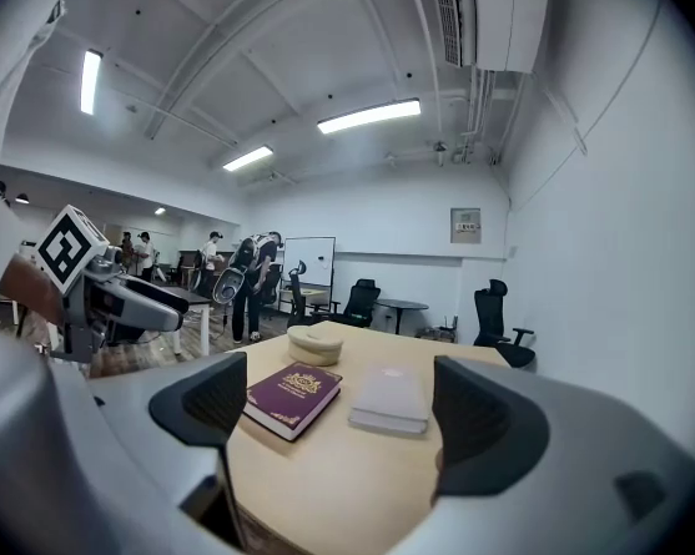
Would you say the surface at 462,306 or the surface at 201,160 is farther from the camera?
surface at 201,160

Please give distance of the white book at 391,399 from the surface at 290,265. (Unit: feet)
11.5

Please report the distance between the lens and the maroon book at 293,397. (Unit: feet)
1.2

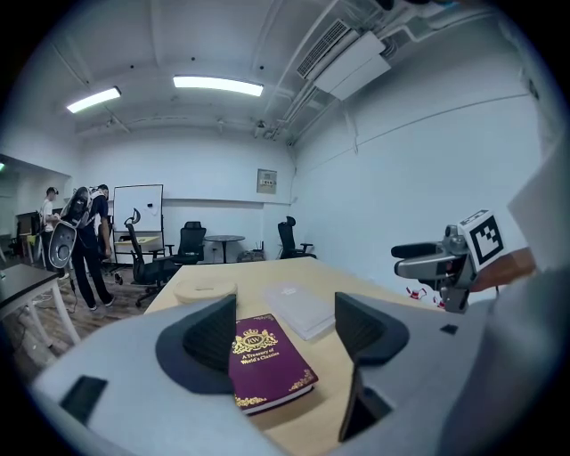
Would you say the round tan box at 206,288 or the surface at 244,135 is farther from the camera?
surface at 244,135

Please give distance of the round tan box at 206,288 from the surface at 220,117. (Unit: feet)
10.2

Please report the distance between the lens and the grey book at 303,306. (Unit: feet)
1.3

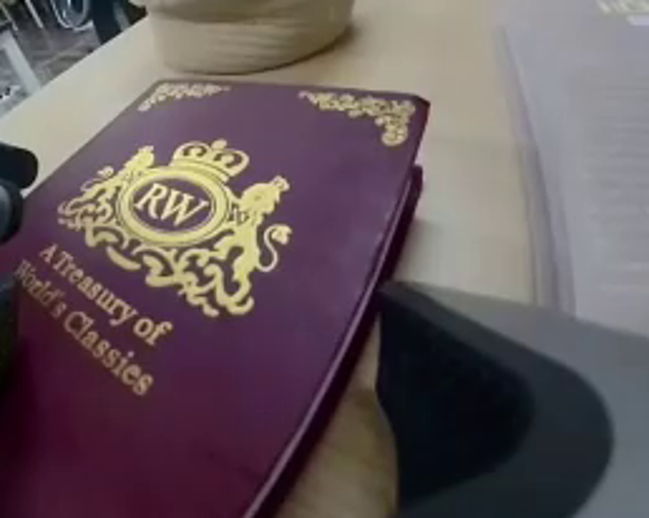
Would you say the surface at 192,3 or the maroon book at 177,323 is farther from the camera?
surface at 192,3

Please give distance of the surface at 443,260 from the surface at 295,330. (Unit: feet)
0.3

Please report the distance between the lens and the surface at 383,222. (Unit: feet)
0.4

